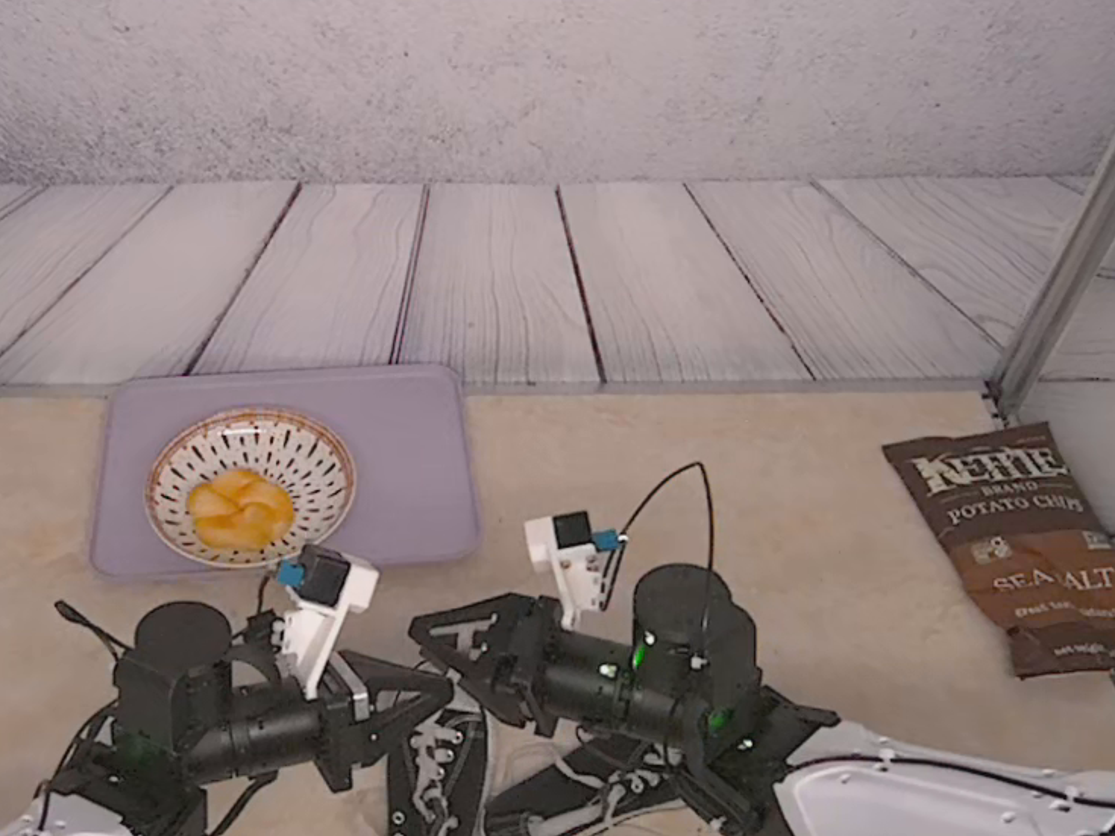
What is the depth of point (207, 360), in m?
1.25
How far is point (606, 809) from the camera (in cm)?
86.9
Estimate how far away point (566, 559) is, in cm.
78.4
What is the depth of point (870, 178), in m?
1.07
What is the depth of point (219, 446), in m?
1.16
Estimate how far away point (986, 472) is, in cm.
113.1
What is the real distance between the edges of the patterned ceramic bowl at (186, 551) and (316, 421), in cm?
18.7
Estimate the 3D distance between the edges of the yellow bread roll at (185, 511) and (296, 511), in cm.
10.5
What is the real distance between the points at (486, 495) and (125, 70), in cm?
51.5
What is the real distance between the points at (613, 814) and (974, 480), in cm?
53.4
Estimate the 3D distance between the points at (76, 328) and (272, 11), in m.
0.42
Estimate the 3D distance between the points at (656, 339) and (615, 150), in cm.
24.4
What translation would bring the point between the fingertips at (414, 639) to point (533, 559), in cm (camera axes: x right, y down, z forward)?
8.1, -5.6, -0.3
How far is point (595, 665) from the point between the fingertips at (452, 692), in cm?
10.8
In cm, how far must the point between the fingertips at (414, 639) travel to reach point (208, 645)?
17.5
